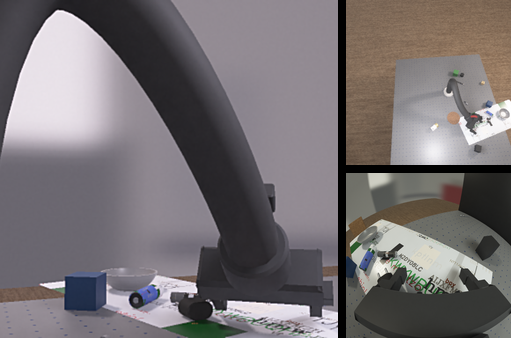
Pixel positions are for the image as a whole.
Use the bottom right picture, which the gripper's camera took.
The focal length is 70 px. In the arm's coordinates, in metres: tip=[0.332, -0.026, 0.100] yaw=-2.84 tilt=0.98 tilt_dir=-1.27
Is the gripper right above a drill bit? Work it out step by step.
Drill bit: pixel (464, 216)
Going straight down, the gripper lands at: (433, 275)
Error right in the image ≈ 0.177 m
Error up in the image ≈ 0.310 m
Image right, in the arm's axes = (cos(yaw), sin(yaw)) = (cos(-2.84), sin(-2.84)) = (-0.955, -0.297)
Image up, in the arm's axes = (-sin(yaw), cos(yaw)) = (0.297, -0.955)
Move = error right × image right + error up × image up = 0.177 × (-0.955, -0.297) + 0.310 × (0.297, -0.955) = (-0.077, -0.349) m
Target = tip + move = (0.332, -0.026) + (-0.077, -0.349) = (0.255, -0.375) m
Distance to move = √((-0.077)² + (-0.349)²) = 0.357 m
Lined up (within 0.02 m)? 0.357 ≥ 0.02, so no
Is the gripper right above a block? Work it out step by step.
Block: pixel (487, 247)
Going straight down, the gripper lands at: (433, 275)
Error right in the image ≈ 0.123 m
Error up in the image ≈ 0.045 m
Image right, in the arm's axes = (cos(yaw), sin(yaw)) = (cos(-2.84), sin(-2.84)) = (-0.955, -0.297)
Image up, in the arm's axes = (-sin(yaw), cos(yaw)) = (0.297, -0.955)
Move = error right × image right + error up × image up = 0.123 × (-0.955, -0.297) + 0.045 × (0.297, -0.955) = (-0.104, -0.080) m
Target = tip + move = (0.332, -0.026) + (-0.104, -0.080) = (0.228, -0.106) m
Distance to move = √((-0.104)² + (-0.080)²) = 0.131 m
Lined up (within 0.02 m)? 0.131 ≥ 0.02, so no
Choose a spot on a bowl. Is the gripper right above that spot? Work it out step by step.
Bowl: pixel (367, 234)
Going straight down, the gripper lands at: (433, 275)
Error right in the image ≈ -0.247 m
Error up in the image ≈ 0.130 m
Image right, in the arm's axes = (cos(yaw), sin(yaw)) = (cos(-2.84), sin(-2.84)) = (-0.955, -0.297)
Image up, in the arm's axes = (-sin(yaw), cos(yaw)) = (0.297, -0.955)
Move = error right × image right + error up × image up = -0.247 × (-0.955, -0.297) + 0.130 × (0.297, -0.955) = (0.274, -0.051) m
Target = tip + move = (0.332, -0.026) + (0.274, -0.051) = (0.606, -0.077) m
Distance to move = √(0.274² + (-0.051)²) = 0.279 m
Lined up (within 0.02 m)? 0.279 ≥ 0.02, so no
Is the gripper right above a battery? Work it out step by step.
Battery: pixel (387, 254)
Going straight down, the gripper lands at: (433, 275)
Error right in the image ≈ -0.099 m
Error up in the image ≈ 0.036 m
Image right, in the arm's axes = (cos(yaw), sin(yaw)) = (cos(-2.84), sin(-2.84)) = (-0.955, -0.297)
Image up, in the arm's axes = (-sin(yaw), cos(yaw)) = (0.297, -0.955)
Move = error right × image right + error up × image up = -0.099 × (-0.955, -0.297) + 0.036 × (0.297, -0.955) = (0.105, -0.005) m
Target = tip + move = (0.332, -0.026) + (0.105, -0.005) = (0.437, -0.031) m
Distance to move = √(0.105² + (-0.005)²) = 0.105 m
Lined up (within 0.02 m)? 0.105 ≥ 0.02, so no
